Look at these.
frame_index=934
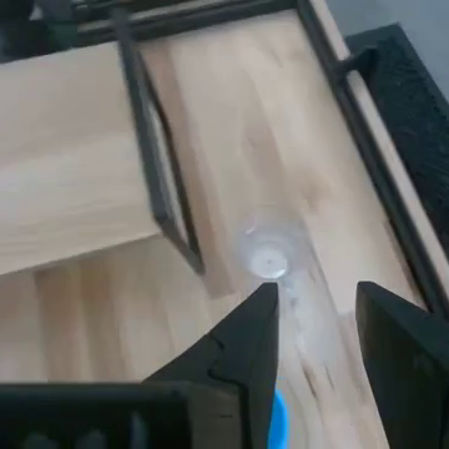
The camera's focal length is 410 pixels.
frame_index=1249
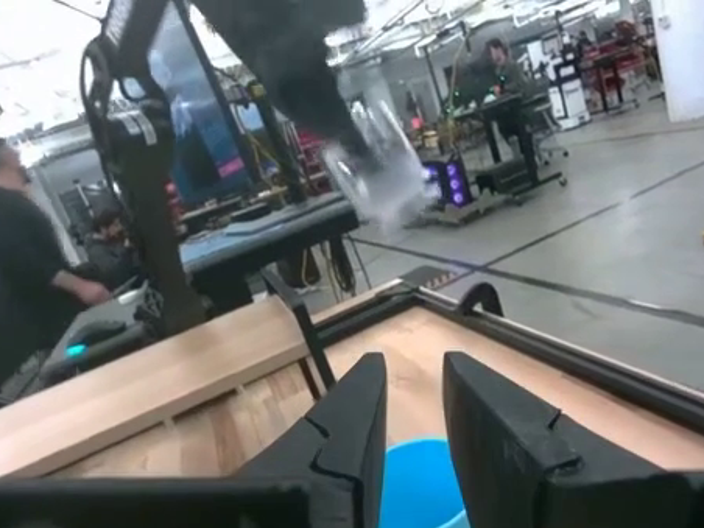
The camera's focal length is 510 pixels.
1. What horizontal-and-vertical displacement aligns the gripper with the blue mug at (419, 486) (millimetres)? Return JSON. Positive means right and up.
{"right_mm": 25, "up_mm": -187}
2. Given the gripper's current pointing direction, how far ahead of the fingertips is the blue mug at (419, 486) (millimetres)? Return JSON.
{"result_mm": 168}
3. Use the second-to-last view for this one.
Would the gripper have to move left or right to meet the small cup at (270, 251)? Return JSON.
{"result": "left"}
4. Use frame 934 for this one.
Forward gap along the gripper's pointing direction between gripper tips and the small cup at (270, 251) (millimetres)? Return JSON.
{"result_mm": 325}
